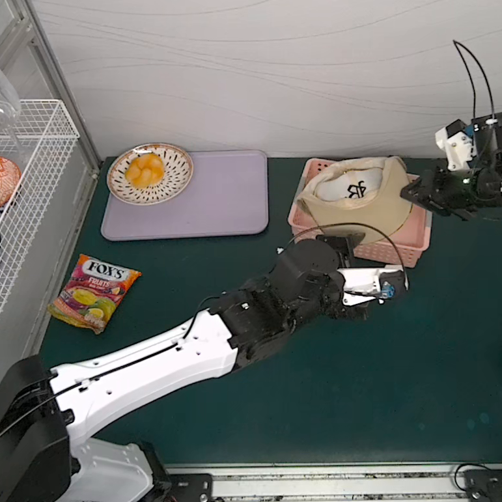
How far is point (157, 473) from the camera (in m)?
0.647
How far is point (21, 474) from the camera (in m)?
0.404
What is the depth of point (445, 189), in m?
0.689
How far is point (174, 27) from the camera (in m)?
0.998
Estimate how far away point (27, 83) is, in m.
0.990
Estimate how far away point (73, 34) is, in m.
0.989
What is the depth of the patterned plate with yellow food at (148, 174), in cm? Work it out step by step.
Edges: (106, 174), (191, 174)
Physical size ≈ 20.4 cm
Size in the image = 191 - 106 = 85 px
Focal length ≈ 480 px
Depth = focal length × physical size / size in the image = 480 × 20.4 / 85 = 115.2 cm
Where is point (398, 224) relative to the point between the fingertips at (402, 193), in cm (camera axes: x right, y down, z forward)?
-1.2, 5.2, -2.7
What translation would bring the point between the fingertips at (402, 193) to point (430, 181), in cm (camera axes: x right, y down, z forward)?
1.7, -1.4, -10.8
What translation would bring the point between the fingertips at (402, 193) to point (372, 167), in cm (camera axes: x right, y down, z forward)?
-3.1, -5.3, 12.9
